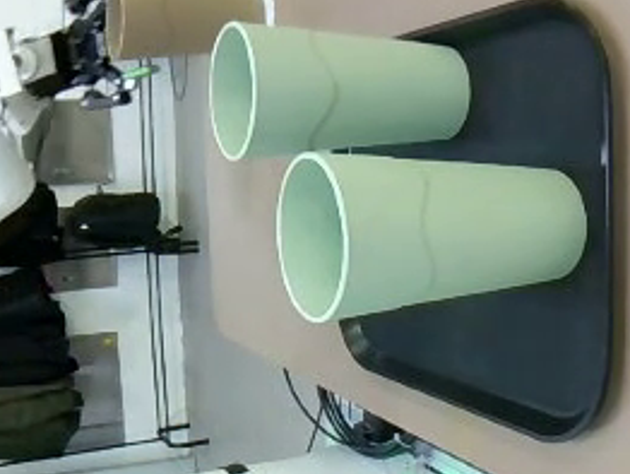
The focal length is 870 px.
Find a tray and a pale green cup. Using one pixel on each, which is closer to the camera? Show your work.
Tray: pixel (515, 354), depth ≈ 55.5 cm
Pale green cup: pixel (378, 234), depth ≈ 41.0 cm
Comparison: 41.0 < 55.5
Answer: pale green cup
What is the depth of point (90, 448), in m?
4.090
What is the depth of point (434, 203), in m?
0.426
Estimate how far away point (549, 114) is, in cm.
49.3
